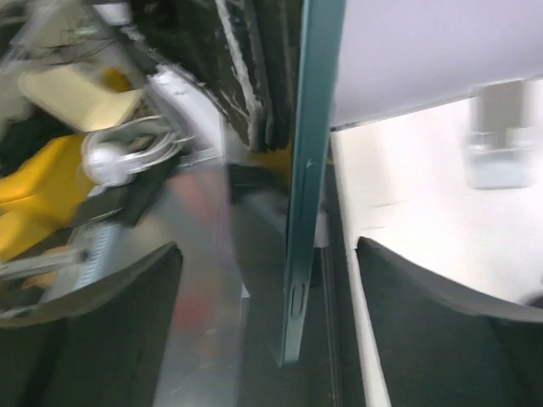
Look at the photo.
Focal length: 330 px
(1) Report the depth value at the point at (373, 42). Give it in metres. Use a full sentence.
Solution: Relative to the camera, the point at (373, 42) sits at a depth of 0.617 metres.
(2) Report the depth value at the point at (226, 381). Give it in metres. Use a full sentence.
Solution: Relative to the camera, the point at (226, 381) sits at a depth of 0.442 metres.
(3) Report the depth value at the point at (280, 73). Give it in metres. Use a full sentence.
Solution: Relative to the camera, the point at (280, 73) sits at a depth of 0.078 metres.
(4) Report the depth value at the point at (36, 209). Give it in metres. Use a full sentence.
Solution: Relative to the camera, the point at (36, 209) sits at a depth of 2.052 metres.
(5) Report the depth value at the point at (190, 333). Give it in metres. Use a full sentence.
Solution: Relative to the camera, the point at (190, 333) sits at a depth of 0.506 metres.
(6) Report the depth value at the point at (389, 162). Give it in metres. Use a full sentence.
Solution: Relative to the camera, the point at (389, 162) sits at a depth of 0.577 metres.
